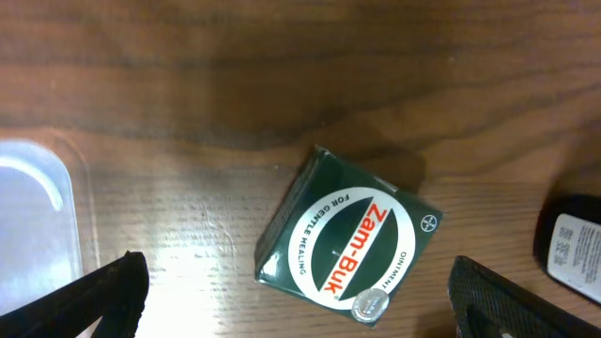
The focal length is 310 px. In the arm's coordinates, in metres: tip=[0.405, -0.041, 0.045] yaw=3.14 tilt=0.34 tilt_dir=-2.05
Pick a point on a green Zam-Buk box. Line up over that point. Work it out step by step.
Green Zam-Buk box: at (347, 230)
Going straight down, the gripper lands at: (286, 243)
Error right in the image ≈ 0.026 m
Error up in the image ≈ 0.004 m
Image right, in the arm's axes = (cos(yaw), sin(yaw)) = (cos(3.14), sin(3.14)) = (-1.000, 0.002)
Image up, in the arm's axes = (-sin(yaw), cos(yaw)) = (-0.002, -1.000)
Move = error right × image right + error up × image up = 0.026 × (-1.000, 0.002) + 0.004 × (-0.002, -1.000) = (-0.026, -0.004) m
Goal = tip + move = (0.405, -0.041) + (-0.026, -0.004) = (0.379, -0.045) m
Distance to move = √((-0.026)² + (-0.004)²) = 0.026 m
Lined up before moving (within 0.02 m)? 0.026 ≥ 0.02, so no
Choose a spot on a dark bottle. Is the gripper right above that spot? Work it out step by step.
Dark bottle: at (570, 246)
Going straight down, the gripper lands at: (286, 243)
Error right in the image ≈ 0.145 m
Error up in the image ≈ -0.013 m
Image right, in the arm's axes = (cos(yaw), sin(yaw)) = (cos(3.14), sin(3.14)) = (-1.000, 0.002)
Image up, in the arm's axes = (-sin(yaw), cos(yaw)) = (-0.002, -1.000)
Move = error right × image right + error up × image up = 0.145 × (-1.000, 0.002) + (-0.013) × (-0.002, -1.000) = (-0.145, 0.013) m
Goal = tip + move = (0.405, -0.041) + (-0.145, 0.013) = (0.260, -0.028) m
Distance to move = √((-0.145)² + 0.013²) = 0.146 m
Lined up (within 0.02 m)? 0.146 ≥ 0.02, so no
